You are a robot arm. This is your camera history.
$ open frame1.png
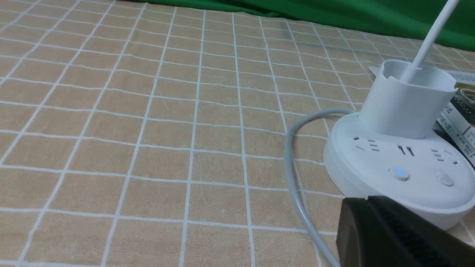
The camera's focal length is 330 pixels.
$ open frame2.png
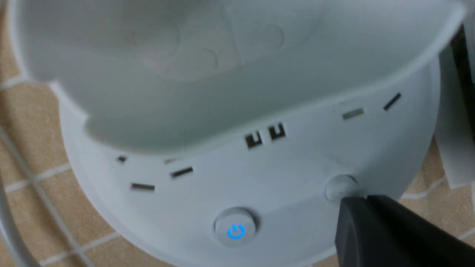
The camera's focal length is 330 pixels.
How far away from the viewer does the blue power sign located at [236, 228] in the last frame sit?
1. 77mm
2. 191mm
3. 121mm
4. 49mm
3. 121mm
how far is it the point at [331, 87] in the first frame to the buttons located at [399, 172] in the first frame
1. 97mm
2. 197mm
2. 197mm
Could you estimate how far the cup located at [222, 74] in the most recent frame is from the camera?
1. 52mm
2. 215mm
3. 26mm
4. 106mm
4. 106mm
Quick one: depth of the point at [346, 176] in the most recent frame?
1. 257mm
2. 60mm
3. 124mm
3. 124mm
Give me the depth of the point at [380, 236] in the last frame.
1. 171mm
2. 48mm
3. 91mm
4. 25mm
3. 91mm
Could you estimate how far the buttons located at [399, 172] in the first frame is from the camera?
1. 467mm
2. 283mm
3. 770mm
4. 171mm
2. 283mm
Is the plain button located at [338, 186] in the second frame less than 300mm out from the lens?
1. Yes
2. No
1. Yes
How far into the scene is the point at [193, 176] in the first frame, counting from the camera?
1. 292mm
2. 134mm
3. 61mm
1. 292mm
